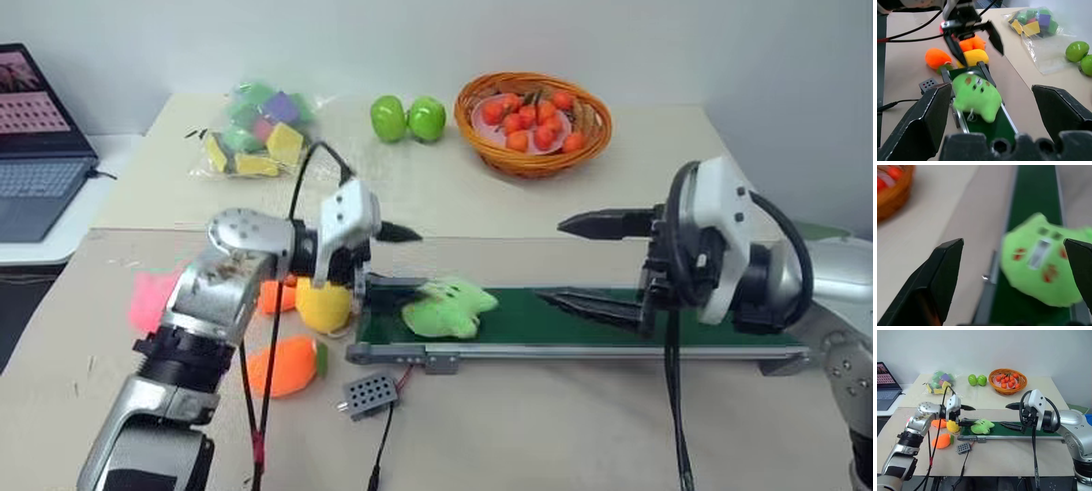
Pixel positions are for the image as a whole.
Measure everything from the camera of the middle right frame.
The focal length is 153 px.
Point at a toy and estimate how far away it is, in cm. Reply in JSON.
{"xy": [1045, 268], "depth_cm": 13.6}
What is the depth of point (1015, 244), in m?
0.17
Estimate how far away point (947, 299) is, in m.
0.07
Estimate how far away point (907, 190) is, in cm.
34.6
